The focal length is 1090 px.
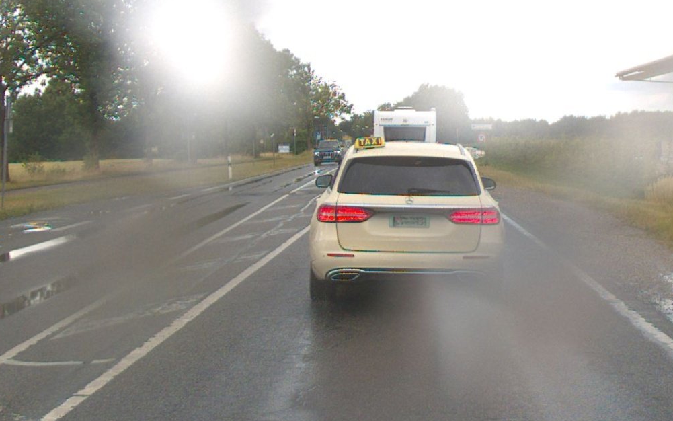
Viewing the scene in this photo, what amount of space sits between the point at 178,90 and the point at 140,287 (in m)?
62.2

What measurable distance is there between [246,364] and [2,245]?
11.6m

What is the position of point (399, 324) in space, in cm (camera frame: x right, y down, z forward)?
(53, 92, 926)

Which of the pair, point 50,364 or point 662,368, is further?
point 50,364

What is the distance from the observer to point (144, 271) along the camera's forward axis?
13.2 meters

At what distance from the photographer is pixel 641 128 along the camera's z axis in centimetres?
3556

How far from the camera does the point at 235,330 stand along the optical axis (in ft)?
29.3

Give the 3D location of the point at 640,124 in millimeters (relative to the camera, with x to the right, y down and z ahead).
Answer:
(10461, -2783, 36629)

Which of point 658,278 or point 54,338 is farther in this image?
point 658,278

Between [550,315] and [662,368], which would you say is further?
[550,315]

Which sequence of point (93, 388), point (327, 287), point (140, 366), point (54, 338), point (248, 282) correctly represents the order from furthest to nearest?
point (248, 282), point (327, 287), point (54, 338), point (140, 366), point (93, 388)

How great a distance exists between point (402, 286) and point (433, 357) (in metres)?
1.77

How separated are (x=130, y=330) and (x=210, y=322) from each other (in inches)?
26.2

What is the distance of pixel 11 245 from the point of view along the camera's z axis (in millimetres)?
18162

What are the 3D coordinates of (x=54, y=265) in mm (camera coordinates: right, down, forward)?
(-3551, 657, 14114)

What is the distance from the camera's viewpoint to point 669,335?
8.48 meters

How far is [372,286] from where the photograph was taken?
925cm

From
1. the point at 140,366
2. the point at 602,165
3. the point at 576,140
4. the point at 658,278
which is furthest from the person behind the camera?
the point at 576,140

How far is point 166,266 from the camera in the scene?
1365cm

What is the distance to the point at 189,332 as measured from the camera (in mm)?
8831

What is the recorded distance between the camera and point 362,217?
9385 millimetres

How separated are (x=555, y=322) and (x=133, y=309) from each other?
3881 mm

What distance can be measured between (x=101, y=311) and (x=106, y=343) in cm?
162
